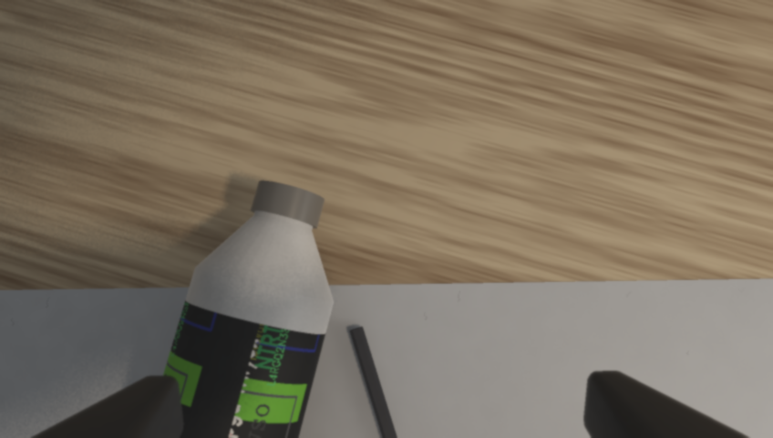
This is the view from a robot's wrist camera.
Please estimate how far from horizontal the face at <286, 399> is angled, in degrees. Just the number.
53
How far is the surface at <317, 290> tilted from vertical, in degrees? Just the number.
24
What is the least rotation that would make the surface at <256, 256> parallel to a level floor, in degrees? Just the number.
32
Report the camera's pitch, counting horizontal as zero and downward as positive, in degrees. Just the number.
82
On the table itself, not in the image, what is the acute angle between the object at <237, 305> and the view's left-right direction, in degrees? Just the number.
76
